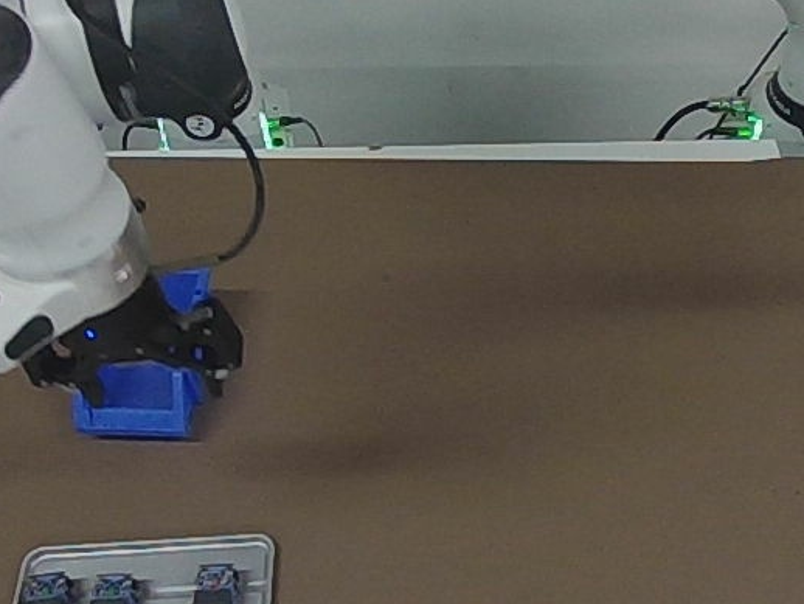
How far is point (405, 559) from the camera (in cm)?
92.3
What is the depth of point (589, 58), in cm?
188.7
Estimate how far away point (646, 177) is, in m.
1.227
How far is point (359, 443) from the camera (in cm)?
99.4
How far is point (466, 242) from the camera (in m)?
1.160
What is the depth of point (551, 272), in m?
1.135
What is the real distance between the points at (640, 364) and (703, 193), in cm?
28.3
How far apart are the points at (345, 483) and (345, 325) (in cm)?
19.9
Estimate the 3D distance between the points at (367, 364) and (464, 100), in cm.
105.0
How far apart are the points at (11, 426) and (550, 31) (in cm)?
124.2
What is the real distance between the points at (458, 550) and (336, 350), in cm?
27.8
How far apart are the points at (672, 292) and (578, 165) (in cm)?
23.2
